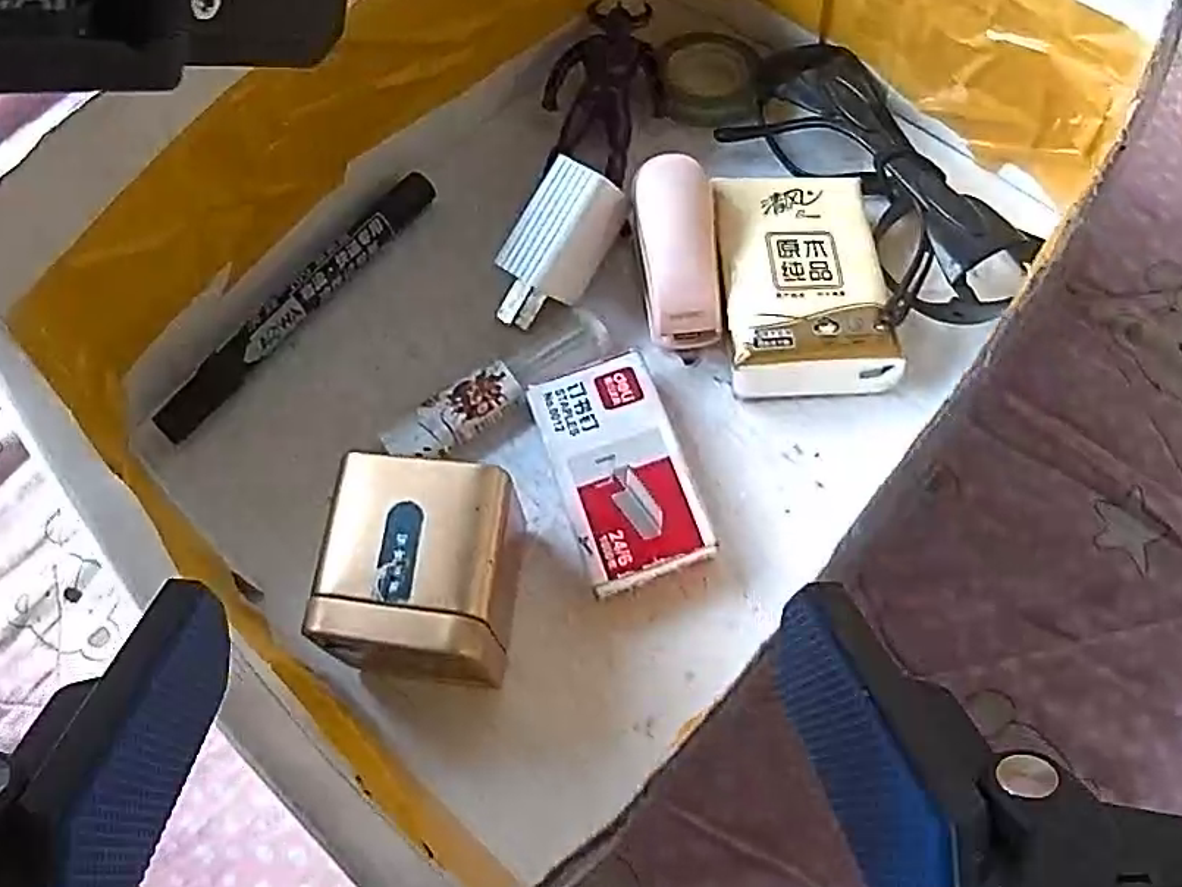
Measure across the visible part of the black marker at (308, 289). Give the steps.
Actual span ≈ 13.4 cm
Endpoints: (162, 432), (426, 176)
Span in the image = √((426 - 162)² + (432 - 176)²) = 368 px
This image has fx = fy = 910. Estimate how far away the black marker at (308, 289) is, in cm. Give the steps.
Depth = focal length · actual span / span in the image = 910 · 13.4 / 368 = 33.1 cm
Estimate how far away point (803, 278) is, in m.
0.269
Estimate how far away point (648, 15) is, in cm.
36.4
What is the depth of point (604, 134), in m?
0.339
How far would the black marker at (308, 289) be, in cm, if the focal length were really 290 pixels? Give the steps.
Depth = focal length · actual span / span in the image = 290 · 13.4 / 368 = 10.6 cm
